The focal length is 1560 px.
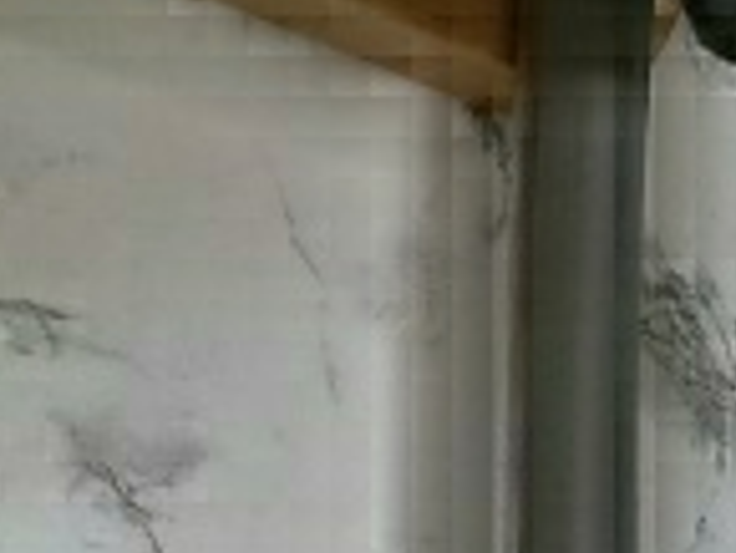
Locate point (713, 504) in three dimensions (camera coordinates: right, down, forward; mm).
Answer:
(58, 39, 260)

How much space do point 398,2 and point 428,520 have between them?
7.4 centimetres

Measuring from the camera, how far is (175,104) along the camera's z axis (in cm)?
20.8

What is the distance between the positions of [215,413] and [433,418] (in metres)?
0.04

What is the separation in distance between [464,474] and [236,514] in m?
0.04

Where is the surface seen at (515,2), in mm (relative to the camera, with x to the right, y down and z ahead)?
(20, -37, 215)

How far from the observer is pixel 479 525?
23.3 centimetres

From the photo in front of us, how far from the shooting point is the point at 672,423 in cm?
25.5

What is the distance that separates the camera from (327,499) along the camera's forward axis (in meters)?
0.22

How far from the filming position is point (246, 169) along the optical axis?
0.700 feet

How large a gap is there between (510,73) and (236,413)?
60 mm

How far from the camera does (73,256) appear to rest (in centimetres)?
20.0

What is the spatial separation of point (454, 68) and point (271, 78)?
2.5 cm

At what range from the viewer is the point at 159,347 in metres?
0.21

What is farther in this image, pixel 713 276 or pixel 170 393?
pixel 713 276

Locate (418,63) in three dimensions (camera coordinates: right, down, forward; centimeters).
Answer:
(0.7, -2.9, 21.9)

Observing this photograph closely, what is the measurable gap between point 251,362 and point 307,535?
2.5 centimetres

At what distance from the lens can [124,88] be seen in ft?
0.67

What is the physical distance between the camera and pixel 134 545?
8.00 inches
